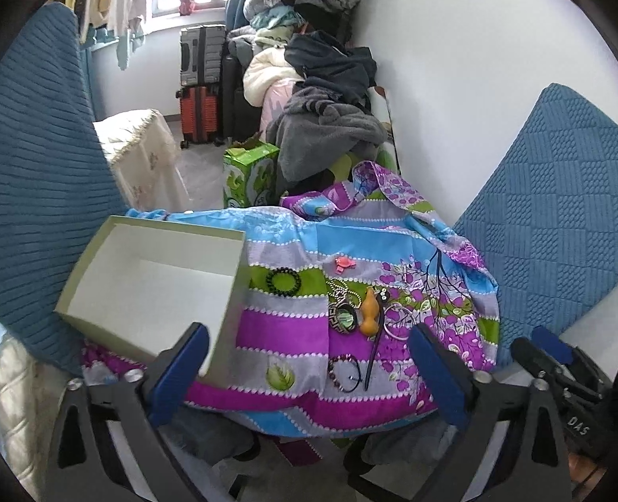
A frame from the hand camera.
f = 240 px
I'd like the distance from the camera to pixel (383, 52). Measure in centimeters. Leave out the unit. 79.8
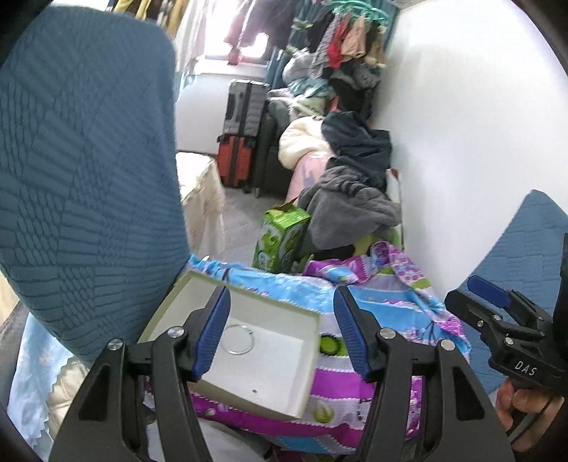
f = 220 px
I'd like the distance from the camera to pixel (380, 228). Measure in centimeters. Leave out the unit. 72.0
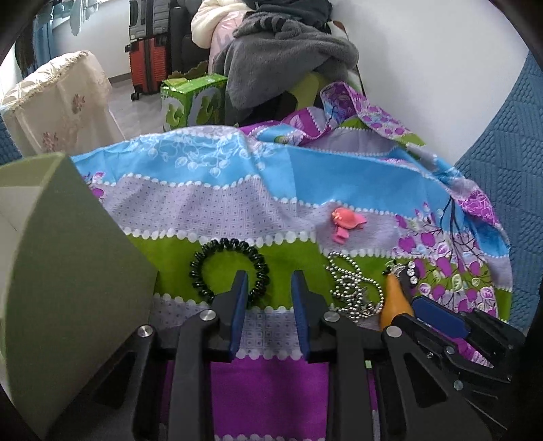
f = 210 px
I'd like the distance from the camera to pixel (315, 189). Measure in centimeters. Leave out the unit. 19.6
